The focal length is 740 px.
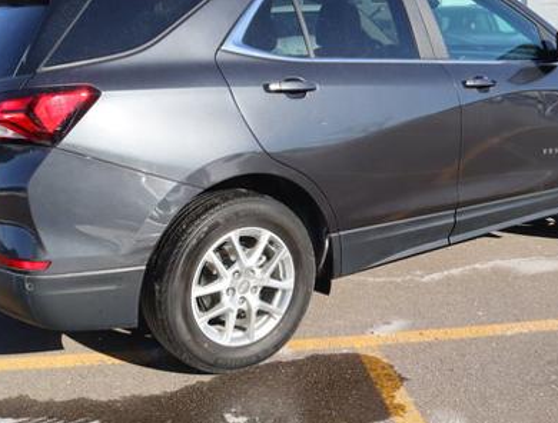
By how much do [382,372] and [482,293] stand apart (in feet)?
3.82

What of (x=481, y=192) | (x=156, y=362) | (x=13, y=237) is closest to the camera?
(x=13, y=237)

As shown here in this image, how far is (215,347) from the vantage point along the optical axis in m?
3.21

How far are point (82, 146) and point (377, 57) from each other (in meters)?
1.57

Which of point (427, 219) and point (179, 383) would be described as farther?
point (427, 219)

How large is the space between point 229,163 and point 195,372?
970 millimetres

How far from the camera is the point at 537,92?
4.27 m

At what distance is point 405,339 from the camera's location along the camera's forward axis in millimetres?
3674

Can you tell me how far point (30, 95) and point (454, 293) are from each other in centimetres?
259

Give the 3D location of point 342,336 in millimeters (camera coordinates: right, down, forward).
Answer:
(312, 615, 3707)

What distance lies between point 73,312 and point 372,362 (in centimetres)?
136

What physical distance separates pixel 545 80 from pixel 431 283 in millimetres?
1352

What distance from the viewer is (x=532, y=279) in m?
4.44

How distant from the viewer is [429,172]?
3.79 meters

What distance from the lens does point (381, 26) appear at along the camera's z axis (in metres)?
3.73

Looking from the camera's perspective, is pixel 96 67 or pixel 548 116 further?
pixel 548 116

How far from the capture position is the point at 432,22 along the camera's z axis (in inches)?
154

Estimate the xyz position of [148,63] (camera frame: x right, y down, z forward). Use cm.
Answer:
(-52, -59, 294)

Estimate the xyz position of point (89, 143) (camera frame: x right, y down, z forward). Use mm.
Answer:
(-714, -256, 2772)

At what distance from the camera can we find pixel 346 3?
363 cm

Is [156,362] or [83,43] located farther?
[156,362]

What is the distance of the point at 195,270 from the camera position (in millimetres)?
3063

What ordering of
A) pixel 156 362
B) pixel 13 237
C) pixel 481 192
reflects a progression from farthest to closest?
pixel 481 192 → pixel 156 362 → pixel 13 237
